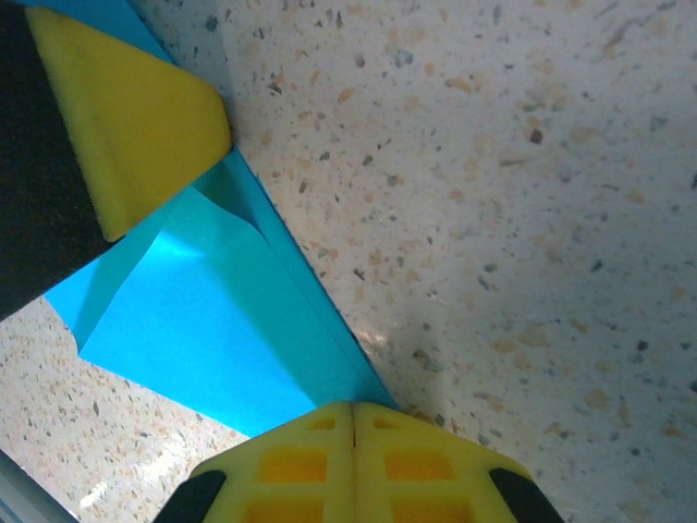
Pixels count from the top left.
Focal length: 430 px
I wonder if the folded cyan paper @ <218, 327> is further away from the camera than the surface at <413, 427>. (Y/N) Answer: Y
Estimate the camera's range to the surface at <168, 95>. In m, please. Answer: 0.078 m
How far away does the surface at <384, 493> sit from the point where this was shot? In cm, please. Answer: 5.8 cm
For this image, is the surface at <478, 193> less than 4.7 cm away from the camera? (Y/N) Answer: N
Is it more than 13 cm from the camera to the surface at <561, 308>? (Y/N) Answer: N
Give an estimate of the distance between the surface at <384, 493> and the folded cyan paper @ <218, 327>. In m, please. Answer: 0.067 m
